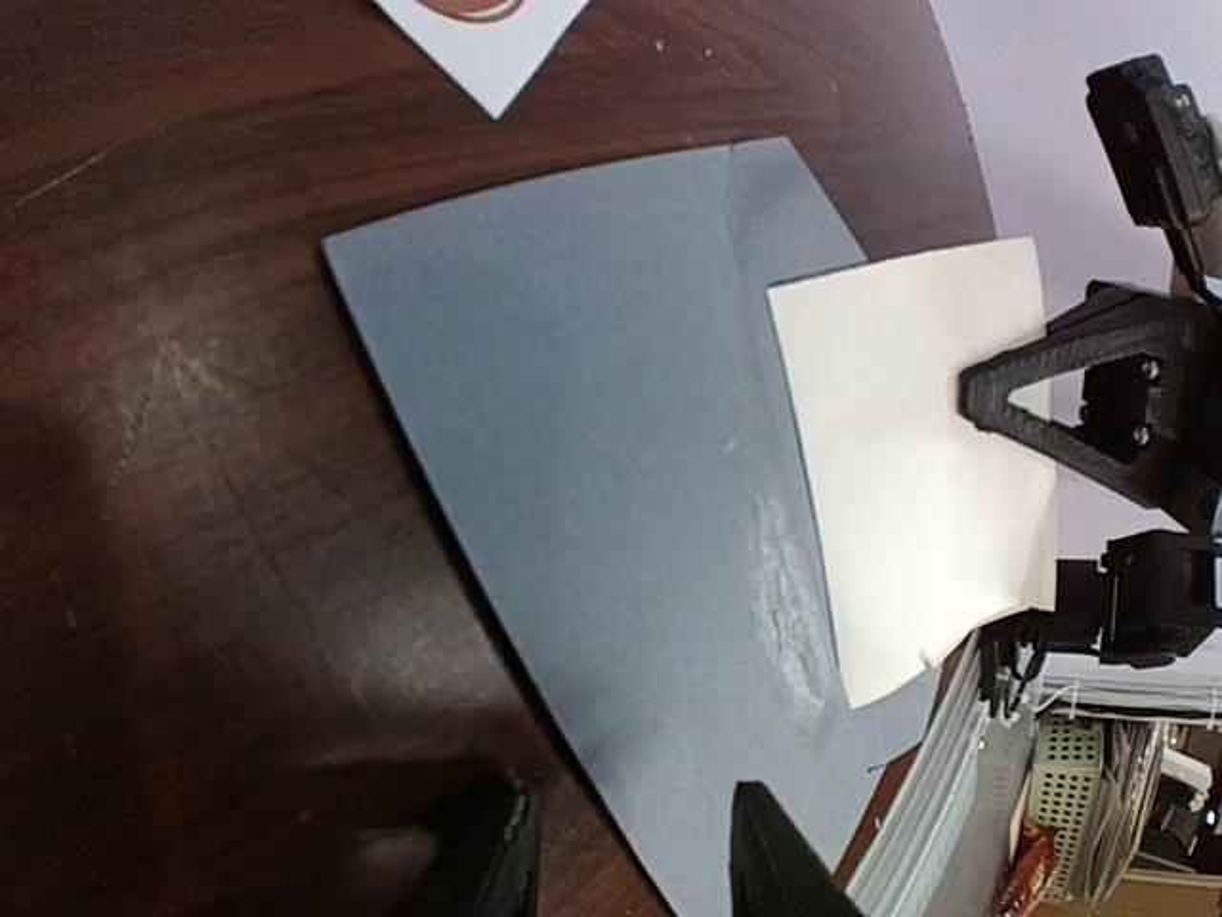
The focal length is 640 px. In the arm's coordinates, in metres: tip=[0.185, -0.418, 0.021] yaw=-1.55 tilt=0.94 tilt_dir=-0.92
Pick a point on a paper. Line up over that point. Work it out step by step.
Paper: pixel (930, 505)
Where the gripper would land: (569, 786)
Offset right in the picture ≈ 0.130 m
Offset up in the picture ≈ 0.051 m
Picture right, in the arm's axes = (cos(yaw), sin(yaw)) = (cos(-1.55), sin(-1.55)) = (0.021, -1.000)
Picture up, in the arm's axes = (-sin(yaw), cos(yaw)) = (1.000, 0.021)
Move = offset right × picture right + offset up × picture up = 0.130 × (0.021, -1.000) + 0.051 × (1.000, 0.021) = (0.054, -0.129) m
Goal = tip + move = (0.185, -0.418) + (0.054, -0.129) = (0.239, -0.547) m
Length of the move = √(0.054² + (-0.129)²) = 0.140 m
Already lined up (within 0.02 m)? 0.140 ≥ 0.02, so no
